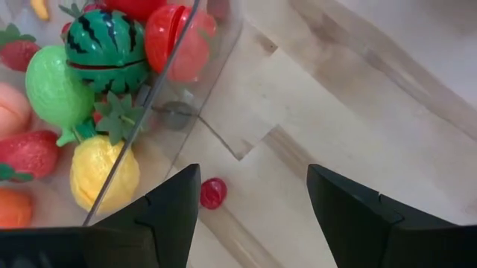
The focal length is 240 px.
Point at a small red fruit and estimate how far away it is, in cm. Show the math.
Location: (214, 193)
Edges: (213, 178), (213, 209)
Apparent span = 209 - 178 = 31 px
True span: about 2.3 cm
Distance from the camera = focal length * true span / apparent span = 240 * 2.3 / 31 = 17.8 cm
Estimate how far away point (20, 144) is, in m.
0.195
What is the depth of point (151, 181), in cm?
21.0
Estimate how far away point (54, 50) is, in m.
0.188
